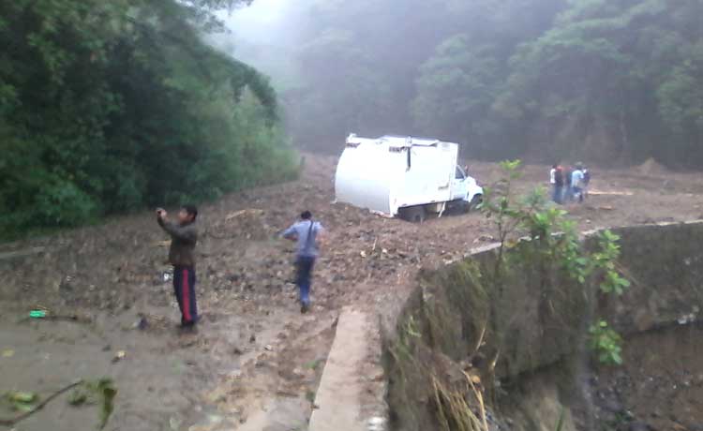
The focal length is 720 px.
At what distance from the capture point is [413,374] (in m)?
6.59

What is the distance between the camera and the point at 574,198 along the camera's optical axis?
22.5 m

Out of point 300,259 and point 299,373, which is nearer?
point 299,373

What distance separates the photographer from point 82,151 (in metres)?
17.2

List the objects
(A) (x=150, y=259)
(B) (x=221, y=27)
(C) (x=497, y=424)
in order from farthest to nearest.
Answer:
(B) (x=221, y=27), (A) (x=150, y=259), (C) (x=497, y=424)

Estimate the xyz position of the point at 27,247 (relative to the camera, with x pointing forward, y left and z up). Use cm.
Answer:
(1372, 617, -62)

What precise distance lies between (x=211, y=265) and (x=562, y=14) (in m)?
31.8

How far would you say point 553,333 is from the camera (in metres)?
12.7

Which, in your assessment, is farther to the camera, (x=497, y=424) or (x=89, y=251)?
(x=89, y=251)

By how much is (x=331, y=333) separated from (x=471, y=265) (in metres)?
3.54

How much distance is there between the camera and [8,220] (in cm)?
1507

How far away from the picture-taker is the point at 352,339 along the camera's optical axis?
24.0ft

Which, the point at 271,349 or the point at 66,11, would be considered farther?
the point at 66,11

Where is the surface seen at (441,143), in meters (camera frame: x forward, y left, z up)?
(18.97, -2.36, 1.89)

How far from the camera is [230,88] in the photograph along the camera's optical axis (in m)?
20.0

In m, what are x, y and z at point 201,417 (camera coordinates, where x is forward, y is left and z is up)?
(5.58, 1.16, -1.56)

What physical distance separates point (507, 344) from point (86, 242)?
8.51 metres

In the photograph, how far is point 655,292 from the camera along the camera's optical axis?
52.6 feet

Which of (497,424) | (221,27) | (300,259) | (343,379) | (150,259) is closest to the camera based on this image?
(343,379)

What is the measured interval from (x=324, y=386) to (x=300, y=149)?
46865 mm

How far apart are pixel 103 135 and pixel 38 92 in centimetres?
222

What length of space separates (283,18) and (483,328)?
5554 centimetres

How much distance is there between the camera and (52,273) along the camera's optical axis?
36.8 ft
